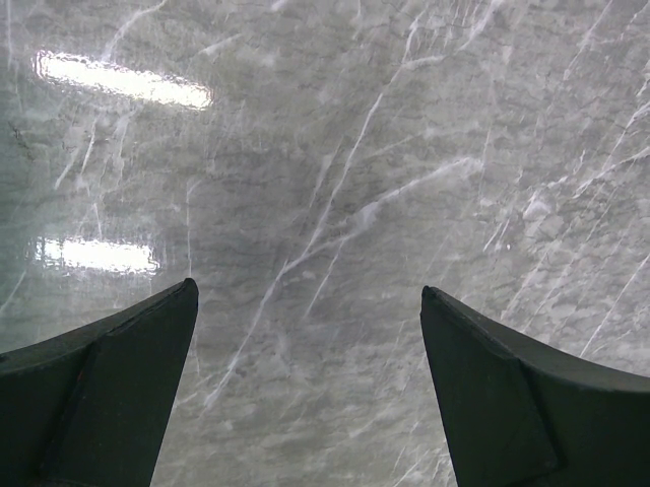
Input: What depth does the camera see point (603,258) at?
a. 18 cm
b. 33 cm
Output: b.
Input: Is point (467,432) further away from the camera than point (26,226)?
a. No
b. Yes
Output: a.
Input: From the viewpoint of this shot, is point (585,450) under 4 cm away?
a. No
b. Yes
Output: a.
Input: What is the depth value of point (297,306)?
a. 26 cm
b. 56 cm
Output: a.
